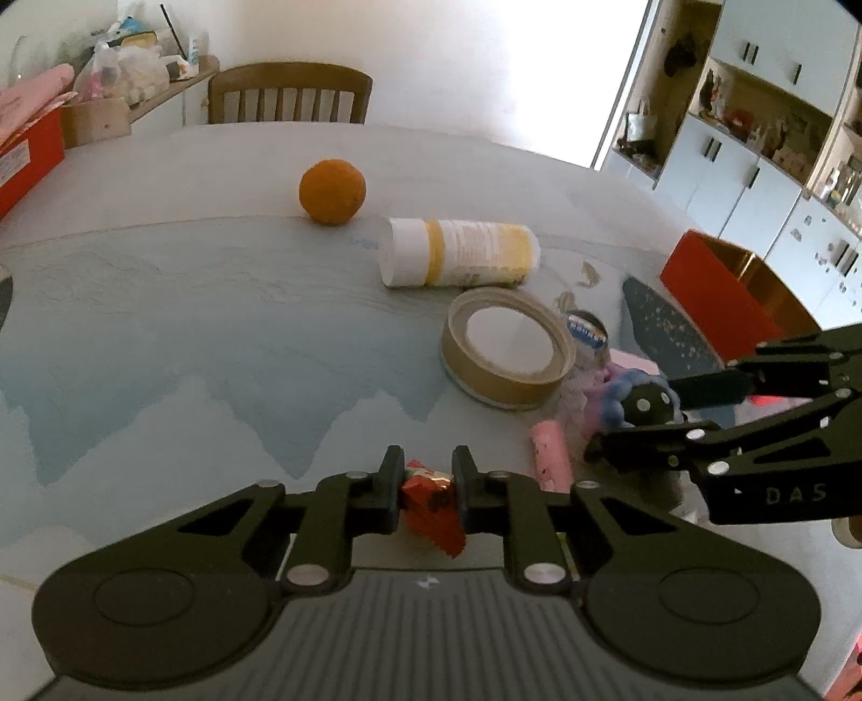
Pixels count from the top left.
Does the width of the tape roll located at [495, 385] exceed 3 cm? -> Yep
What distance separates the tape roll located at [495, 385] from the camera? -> 205 mm
